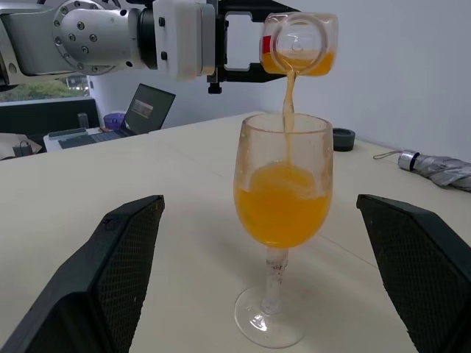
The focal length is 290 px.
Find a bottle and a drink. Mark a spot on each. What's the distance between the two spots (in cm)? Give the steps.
Bottle: pixel (298, 40), depth ≈ 18.0 cm
Drink: pixel (282, 211), depth ≈ 18.1 cm
Offset across the image ≈ 10.7 cm
Depth offset = 18.1 - 18.0 = 0.1 cm
Straight-line distance = √(offset across the image² + depth offset²) = √(10.7² + 0.1²) = 10.7 cm
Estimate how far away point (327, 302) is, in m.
0.280
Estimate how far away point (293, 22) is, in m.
0.177
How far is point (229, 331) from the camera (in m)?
0.253
